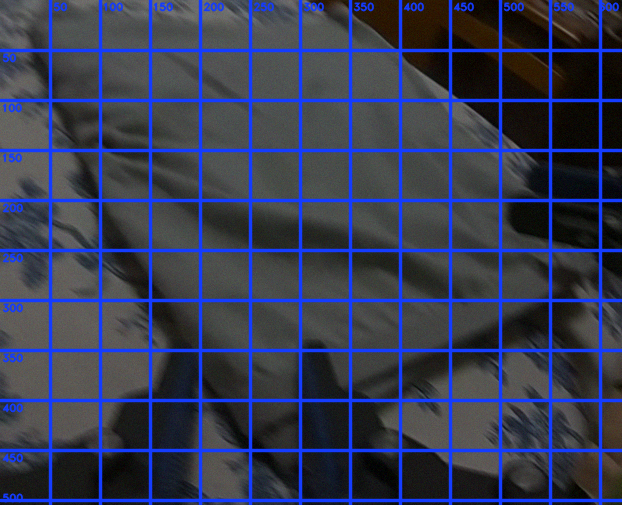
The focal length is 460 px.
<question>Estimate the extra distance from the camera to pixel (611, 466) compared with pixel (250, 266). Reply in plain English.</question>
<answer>About 23.1 centimeters further away.</answer>
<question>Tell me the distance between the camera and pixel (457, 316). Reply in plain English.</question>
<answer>Around 17.3 centimeters.</answer>
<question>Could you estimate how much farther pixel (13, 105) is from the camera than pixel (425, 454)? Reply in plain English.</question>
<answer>Pixel (13, 105) is farther by 12.0 centimeters.</answer>
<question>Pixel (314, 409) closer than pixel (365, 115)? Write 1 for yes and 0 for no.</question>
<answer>1</answer>
